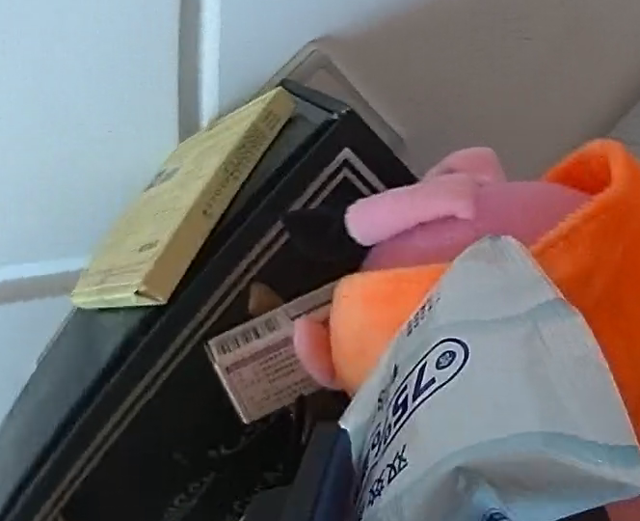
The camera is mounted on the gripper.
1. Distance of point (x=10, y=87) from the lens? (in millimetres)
283
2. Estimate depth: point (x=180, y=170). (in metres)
0.271
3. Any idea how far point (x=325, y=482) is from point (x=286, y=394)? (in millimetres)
116
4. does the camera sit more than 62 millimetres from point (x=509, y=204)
yes
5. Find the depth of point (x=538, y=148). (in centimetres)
38.4
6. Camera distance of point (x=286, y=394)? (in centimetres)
21.3
